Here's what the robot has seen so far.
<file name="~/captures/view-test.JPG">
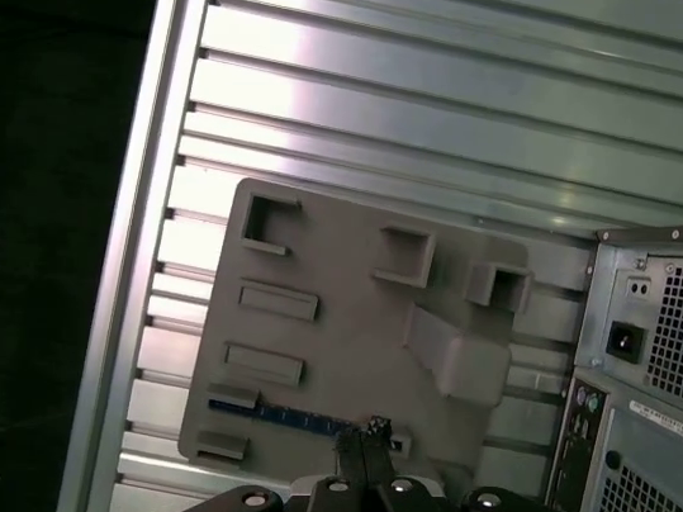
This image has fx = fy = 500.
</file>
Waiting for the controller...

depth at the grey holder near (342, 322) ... 14 inches.
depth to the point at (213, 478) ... 14 inches.
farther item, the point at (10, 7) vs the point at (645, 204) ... The point at (10, 7).
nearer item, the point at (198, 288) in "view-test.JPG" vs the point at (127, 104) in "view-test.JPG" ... The point at (198, 288) in "view-test.JPG".
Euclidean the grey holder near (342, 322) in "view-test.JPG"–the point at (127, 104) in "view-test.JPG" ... 39 inches.
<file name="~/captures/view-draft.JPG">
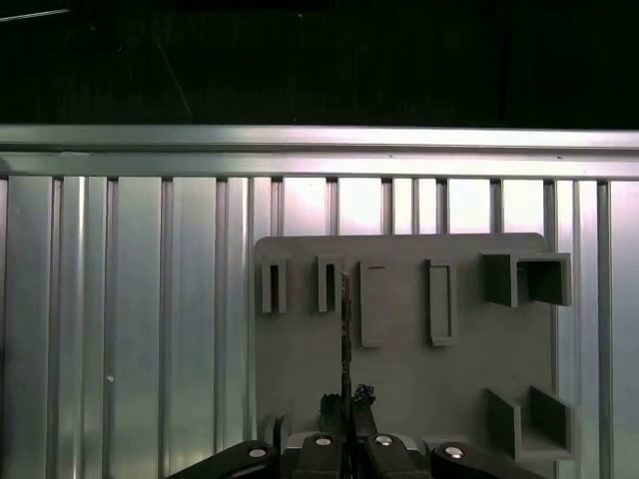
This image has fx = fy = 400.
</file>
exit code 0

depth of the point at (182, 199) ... 11 inches.
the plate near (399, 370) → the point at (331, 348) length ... 2 inches.
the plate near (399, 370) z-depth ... 11 inches.
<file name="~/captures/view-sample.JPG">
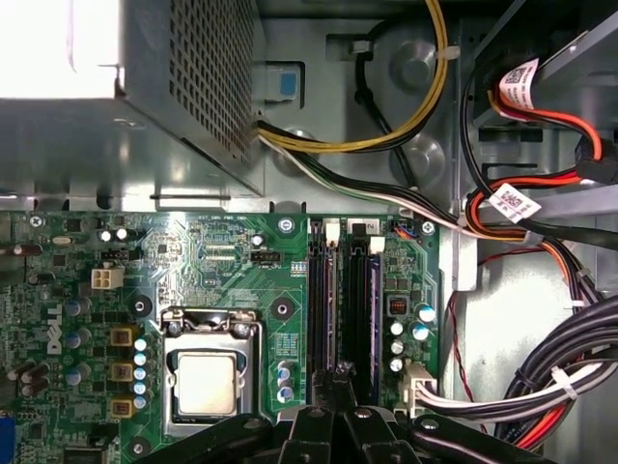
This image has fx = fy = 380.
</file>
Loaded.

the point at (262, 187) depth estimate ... 8 inches.
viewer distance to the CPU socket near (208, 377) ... 8 inches.
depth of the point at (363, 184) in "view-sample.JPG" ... 8 inches.
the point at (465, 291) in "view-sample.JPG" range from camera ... 8 inches.
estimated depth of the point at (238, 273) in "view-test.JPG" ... 14 inches.
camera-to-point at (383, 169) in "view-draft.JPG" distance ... 11 inches.
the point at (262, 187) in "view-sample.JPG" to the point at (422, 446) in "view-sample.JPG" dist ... 6 inches.
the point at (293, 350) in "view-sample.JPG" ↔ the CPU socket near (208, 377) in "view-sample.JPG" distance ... 2 inches.
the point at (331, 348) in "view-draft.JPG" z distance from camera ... 11 inches.
